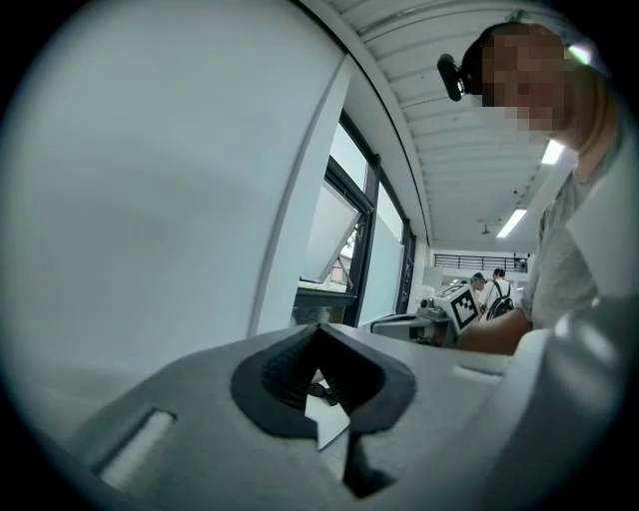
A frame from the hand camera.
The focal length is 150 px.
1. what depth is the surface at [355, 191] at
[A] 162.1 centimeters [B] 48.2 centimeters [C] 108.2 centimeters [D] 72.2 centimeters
[C]
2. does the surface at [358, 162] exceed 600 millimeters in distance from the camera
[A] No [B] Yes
[B]
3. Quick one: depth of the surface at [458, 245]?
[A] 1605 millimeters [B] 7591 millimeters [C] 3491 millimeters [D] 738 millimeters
[C]
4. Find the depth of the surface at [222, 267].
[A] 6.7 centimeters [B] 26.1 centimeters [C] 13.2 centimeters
[B]
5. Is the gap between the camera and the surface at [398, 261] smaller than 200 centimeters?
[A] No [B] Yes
[A]
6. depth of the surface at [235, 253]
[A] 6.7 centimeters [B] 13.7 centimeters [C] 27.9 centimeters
[C]
